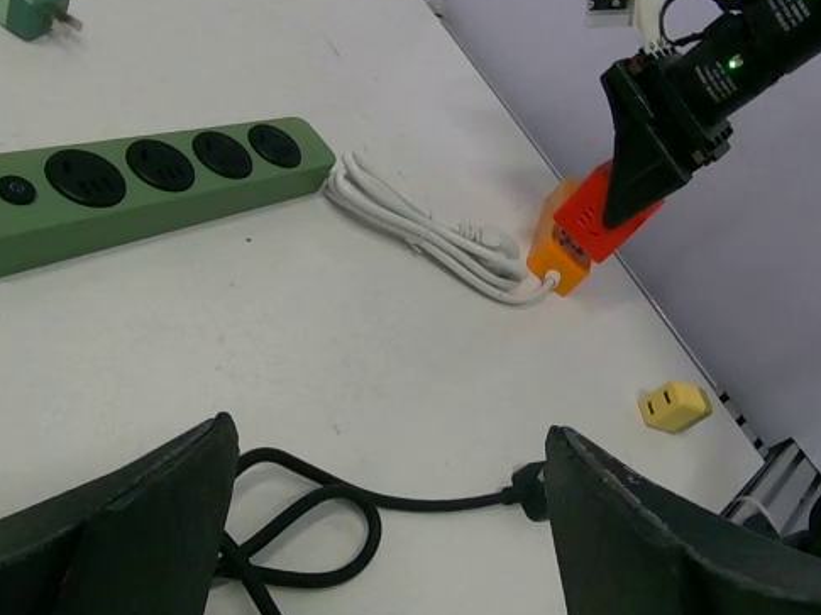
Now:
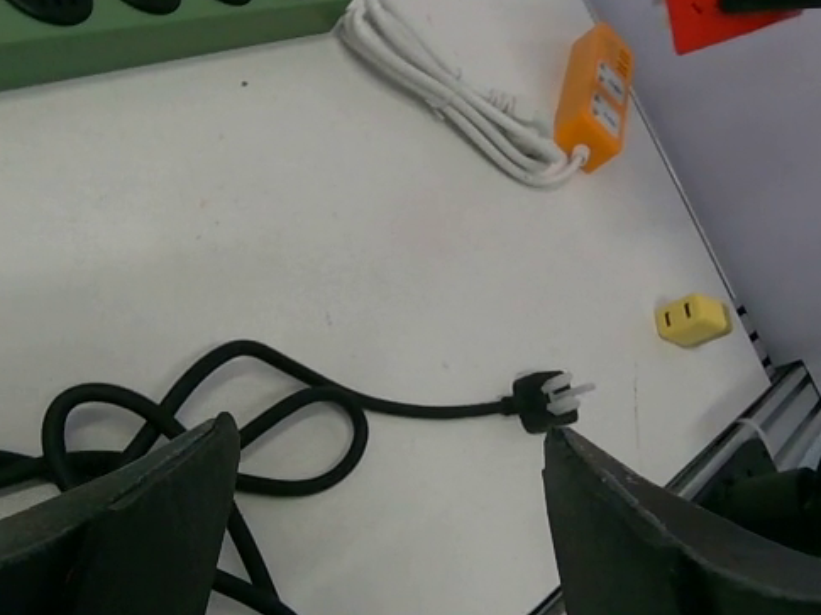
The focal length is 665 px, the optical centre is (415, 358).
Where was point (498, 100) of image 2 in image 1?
[467, 232]
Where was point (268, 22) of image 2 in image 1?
[265, 189]
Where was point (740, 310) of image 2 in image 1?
[723, 397]
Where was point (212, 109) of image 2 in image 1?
[223, 262]
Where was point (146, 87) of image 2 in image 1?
[168, 249]
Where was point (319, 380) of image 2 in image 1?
[330, 479]
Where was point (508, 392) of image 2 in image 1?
[508, 483]
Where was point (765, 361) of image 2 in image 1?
[757, 443]
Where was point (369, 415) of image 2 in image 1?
[381, 511]
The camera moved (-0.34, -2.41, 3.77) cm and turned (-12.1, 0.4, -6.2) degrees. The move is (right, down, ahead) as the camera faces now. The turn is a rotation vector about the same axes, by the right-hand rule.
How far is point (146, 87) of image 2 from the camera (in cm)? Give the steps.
Match in image 1: (168, 249)
Lens distortion: small
Corrected for the turn = (168, 249) rotated by (12.1, -0.4, 6.2) degrees = (169, 68)
Disparity in x = 169 - 146 = 23 px
Pixels from centre = 169 - 415 = -246 px
Depth = (focal length · move right - pixels from centre · move ahead) / disparity = (665 · (-0.34) - (-246) · 3.77) / 23 = (-226.1 - (-927.42)) / 23 = 701.32 / 23 = 30.5 cm
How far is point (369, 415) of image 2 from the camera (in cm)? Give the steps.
Match in image 1: (381, 511)
Lens distortion: small
Corrected for the turn = (381, 511) rotated by (12.1, -0.4, 6.2) degrees = (369, 364)
Disparity in y = 364 - 415 = -51 px
Pixels from centre = 364 - 358 = 6 px
Depth = (focal length · move down - pixels from centre · move ahead) / disparity = (665 · (-2.41) - 6 · 3.77) / (-51) = (-1602.65 - 22.62) / (-51) = -1625.27 / (-51) = 31.9 cm
